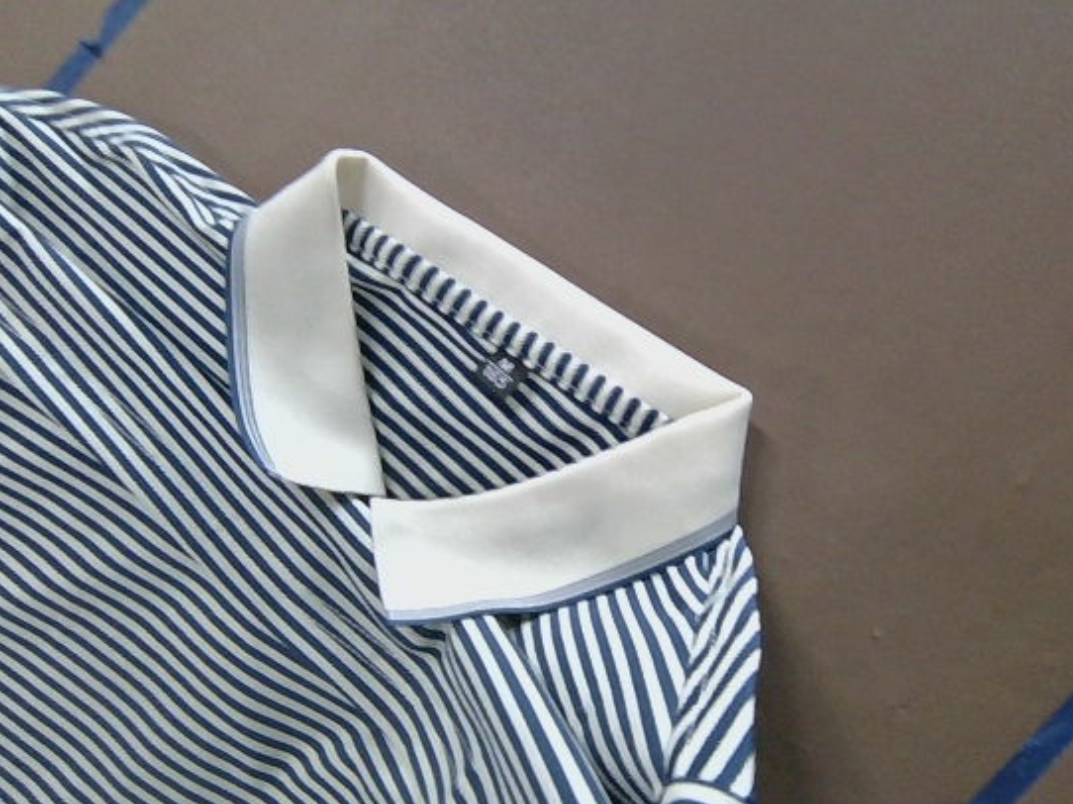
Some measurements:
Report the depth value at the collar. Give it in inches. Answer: 10.8 in
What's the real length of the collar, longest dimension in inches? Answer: 6.5 in
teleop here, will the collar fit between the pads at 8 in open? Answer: Yes
